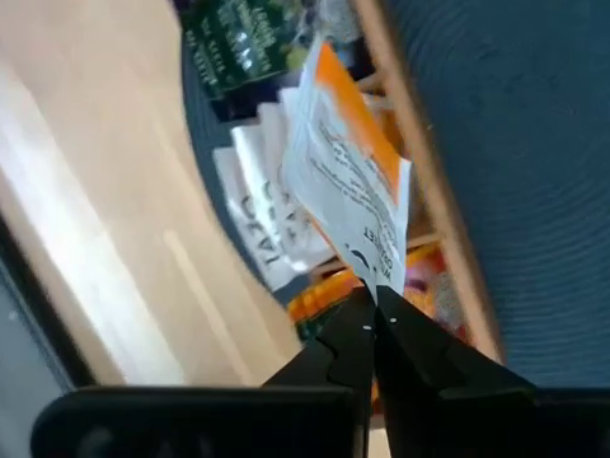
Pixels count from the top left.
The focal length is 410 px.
### Estimate the distance from the camera to the point at x=148, y=309. I need it in cm. Number only.
33.5

### Would you say the dark blue woven mat at x=587, y=166 or the white-and-orange printed paper tea sachet at x=346, y=178 is farther from the camera?
dark blue woven mat

### Depth to the brown wooden tray at x=427, y=191, please. I need it in cm. Number only.
18.5

### Does the point at x=591, y=87 lie beyond 10 cm of the camera? True or false?
True.

### Out of the point at x=102, y=134 and the point at x=327, y=224, which is closer in?
point at x=327, y=224

